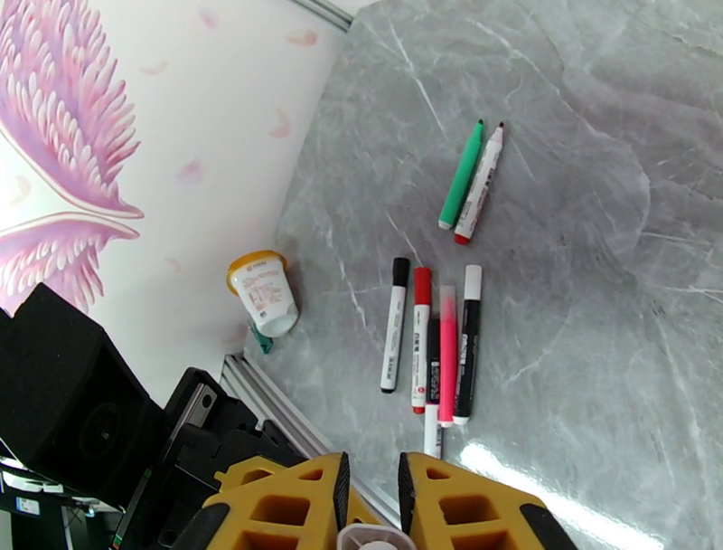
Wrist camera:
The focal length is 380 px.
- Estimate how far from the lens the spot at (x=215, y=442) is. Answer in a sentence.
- The depth at the spot at (x=215, y=442) is 0.123 m.
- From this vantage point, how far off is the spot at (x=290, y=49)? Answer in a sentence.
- In this image, the depth of the spot at (x=290, y=49) is roughly 0.622 m.
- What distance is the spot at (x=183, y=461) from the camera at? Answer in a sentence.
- The spot at (x=183, y=461) appears at a camera distance of 0.115 m.
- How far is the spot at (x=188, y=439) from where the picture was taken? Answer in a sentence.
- By my estimate, the spot at (x=188, y=439) is 0.124 m from the camera.
